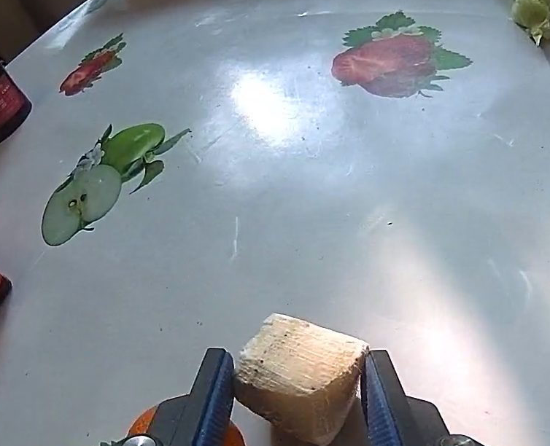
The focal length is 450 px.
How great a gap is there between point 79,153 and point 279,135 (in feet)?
0.474

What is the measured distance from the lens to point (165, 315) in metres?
0.171

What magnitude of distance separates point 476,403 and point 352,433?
0.039m

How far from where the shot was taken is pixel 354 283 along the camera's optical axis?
15.4 centimetres

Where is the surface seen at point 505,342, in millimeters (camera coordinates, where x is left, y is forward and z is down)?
(-72, 124, 37)

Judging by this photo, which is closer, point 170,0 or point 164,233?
point 164,233

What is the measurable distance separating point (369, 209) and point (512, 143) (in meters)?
0.069

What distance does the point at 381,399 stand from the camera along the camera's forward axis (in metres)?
0.095

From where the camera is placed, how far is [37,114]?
351 mm

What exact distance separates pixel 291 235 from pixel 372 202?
3.4 cm

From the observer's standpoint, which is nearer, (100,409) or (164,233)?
(100,409)

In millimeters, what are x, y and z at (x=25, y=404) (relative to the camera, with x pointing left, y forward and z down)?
(112, 166, 79)

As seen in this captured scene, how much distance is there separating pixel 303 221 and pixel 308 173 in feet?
0.086

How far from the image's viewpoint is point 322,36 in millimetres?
265

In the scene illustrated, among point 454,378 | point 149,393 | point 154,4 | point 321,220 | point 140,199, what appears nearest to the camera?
point 454,378

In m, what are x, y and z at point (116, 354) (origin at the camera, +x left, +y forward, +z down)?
(0.064, 0.168, 0.052)

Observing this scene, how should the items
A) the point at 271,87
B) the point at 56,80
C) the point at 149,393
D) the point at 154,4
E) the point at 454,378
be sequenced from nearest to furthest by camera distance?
the point at 454,378 < the point at 149,393 < the point at 271,87 < the point at 56,80 < the point at 154,4

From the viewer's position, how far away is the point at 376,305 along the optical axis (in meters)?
0.146

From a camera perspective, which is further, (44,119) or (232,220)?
(44,119)

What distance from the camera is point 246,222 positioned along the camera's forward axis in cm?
18.7

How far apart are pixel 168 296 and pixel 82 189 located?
11.1cm

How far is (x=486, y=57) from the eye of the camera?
0.208 metres

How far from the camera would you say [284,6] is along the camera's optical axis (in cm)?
31.1
